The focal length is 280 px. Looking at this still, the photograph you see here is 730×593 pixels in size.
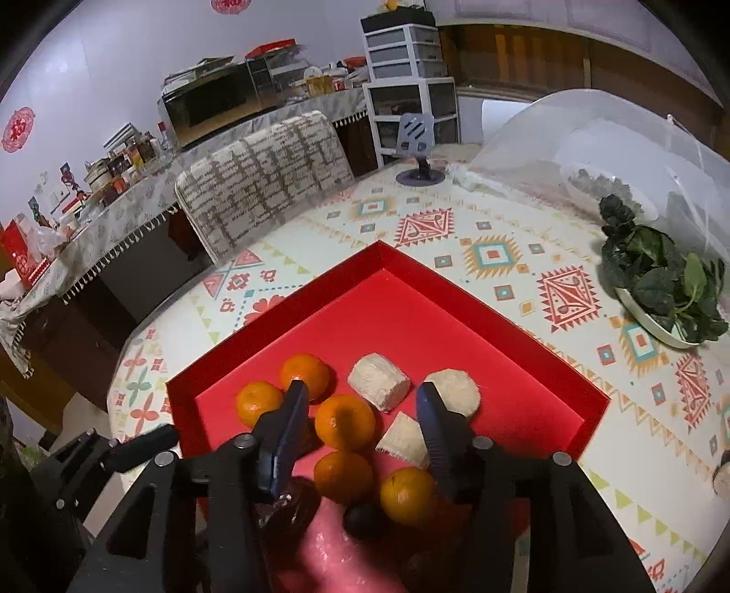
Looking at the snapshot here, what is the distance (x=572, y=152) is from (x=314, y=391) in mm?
466

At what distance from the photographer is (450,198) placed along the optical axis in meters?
0.354

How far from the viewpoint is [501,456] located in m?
0.067

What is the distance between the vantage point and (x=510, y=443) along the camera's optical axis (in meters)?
0.147

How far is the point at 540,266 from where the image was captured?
243mm

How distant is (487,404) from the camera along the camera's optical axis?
0.169m

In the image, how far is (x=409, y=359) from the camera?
20.4 centimetres

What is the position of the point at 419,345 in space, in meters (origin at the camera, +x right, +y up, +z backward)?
(0.045, -0.023, -0.210)

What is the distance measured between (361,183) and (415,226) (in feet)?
0.588

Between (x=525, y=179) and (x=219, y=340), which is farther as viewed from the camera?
(x=525, y=179)

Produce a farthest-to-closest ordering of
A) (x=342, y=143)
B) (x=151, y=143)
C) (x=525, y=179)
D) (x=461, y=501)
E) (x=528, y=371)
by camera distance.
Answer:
(x=342, y=143)
(x=151, y=143)
(x=525, y=179)
(x=528, y=371)
(x=461, y=501)

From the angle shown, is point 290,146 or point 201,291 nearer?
point 201,291

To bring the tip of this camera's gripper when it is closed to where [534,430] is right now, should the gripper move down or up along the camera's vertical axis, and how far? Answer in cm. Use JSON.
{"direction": "down", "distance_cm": 4.0}

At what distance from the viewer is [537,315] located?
207 mm

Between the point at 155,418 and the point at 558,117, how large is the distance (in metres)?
0.634

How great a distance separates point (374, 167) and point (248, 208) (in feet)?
4.002

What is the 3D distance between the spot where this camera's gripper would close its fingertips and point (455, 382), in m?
0.058

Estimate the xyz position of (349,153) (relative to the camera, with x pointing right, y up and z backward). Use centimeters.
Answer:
(-6.0, 87.7, -133.7)

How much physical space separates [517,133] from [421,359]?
370 millimetres

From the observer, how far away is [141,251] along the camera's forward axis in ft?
3.805

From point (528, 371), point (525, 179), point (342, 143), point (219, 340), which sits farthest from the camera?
point (342, 143)

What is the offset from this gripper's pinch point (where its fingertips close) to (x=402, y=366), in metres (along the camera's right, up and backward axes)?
(0.029, -0.001, -0.072)

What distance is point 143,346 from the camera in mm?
282

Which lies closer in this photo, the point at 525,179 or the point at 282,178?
the point at 525,179

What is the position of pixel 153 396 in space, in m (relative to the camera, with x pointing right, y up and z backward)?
(-0.218, -0.085, -0.226)

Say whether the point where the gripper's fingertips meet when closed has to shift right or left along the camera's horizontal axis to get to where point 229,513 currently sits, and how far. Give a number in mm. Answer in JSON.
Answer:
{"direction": "left", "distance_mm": 31}

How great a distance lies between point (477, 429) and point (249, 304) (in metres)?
0.248
